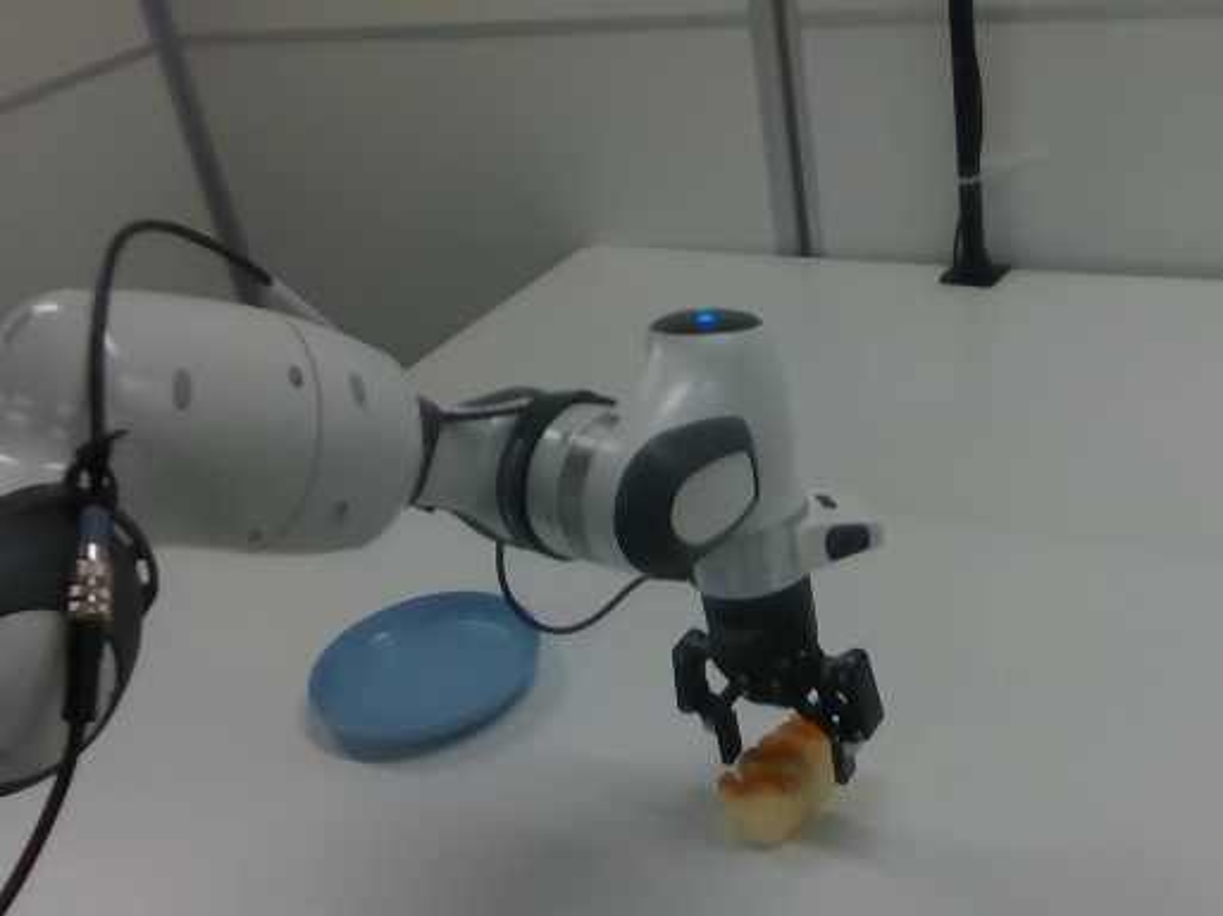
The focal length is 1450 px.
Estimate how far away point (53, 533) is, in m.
0.517
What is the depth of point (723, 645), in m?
0.959
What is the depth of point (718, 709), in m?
1.027
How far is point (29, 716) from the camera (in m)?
0.504
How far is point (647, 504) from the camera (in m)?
0.804
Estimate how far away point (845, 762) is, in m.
1.006
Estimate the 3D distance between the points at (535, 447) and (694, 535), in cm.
10.8
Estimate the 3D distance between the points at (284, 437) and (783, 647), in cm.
42.0
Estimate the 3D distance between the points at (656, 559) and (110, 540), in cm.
33.7
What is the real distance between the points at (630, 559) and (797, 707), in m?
0.215
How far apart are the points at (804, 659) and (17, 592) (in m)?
0.553
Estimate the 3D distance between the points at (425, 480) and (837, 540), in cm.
26.8
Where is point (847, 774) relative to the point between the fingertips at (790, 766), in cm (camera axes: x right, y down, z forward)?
3.9, 0.1, -3.2
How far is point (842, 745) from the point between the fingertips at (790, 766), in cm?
6.6
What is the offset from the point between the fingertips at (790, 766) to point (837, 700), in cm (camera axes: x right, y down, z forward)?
3.2, -5.2, -4.3
